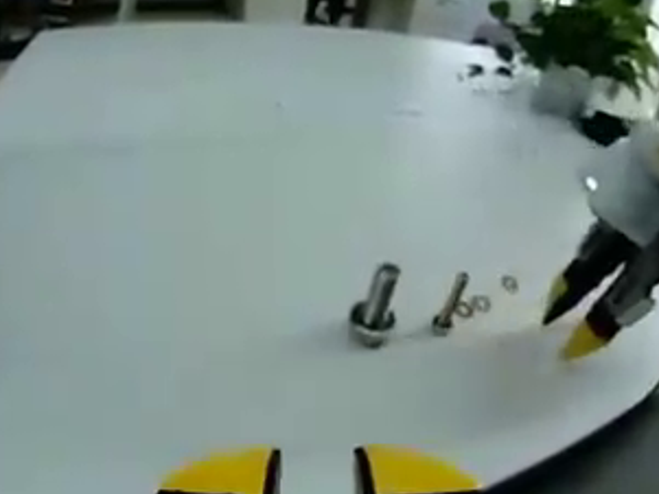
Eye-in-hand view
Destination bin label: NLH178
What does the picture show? A white table holds metal bolts and small rings, with yellow-tipped grippers at the bottom and right and a leafy plant at the back.
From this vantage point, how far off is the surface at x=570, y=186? approximately 0.661 meters
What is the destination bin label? The destination bin label is NLH178.
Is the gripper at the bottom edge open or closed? The gripper is open, with a gap between its yellow-tipped fingers.
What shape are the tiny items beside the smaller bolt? They are ring-shaped.
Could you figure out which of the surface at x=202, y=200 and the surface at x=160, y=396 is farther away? the surface at x=202, y=200
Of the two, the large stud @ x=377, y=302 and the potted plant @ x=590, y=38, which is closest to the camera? the large stud
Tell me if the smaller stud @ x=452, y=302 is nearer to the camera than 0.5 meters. yes
